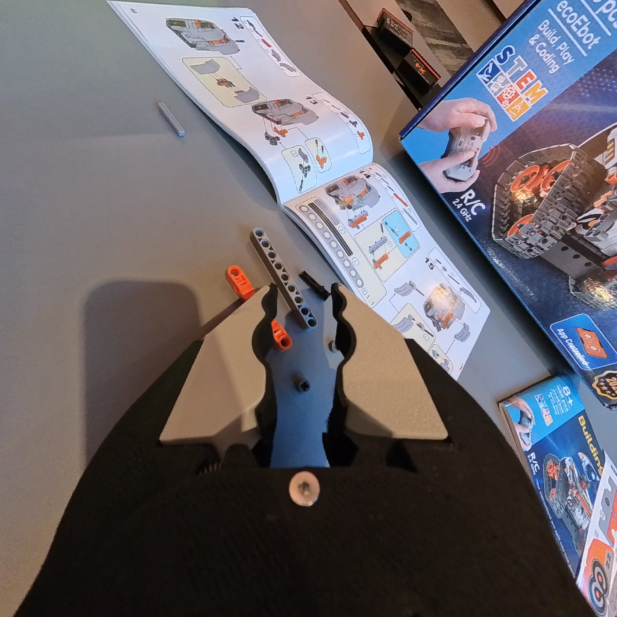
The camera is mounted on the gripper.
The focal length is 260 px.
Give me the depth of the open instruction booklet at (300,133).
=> 195 millimetres
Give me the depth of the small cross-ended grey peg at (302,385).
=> 148 millimetres
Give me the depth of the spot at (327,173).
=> 206 millimetres
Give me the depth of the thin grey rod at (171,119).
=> 164 millimetres
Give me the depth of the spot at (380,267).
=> 201 millimetres
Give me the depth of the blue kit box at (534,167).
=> 206 millimetres
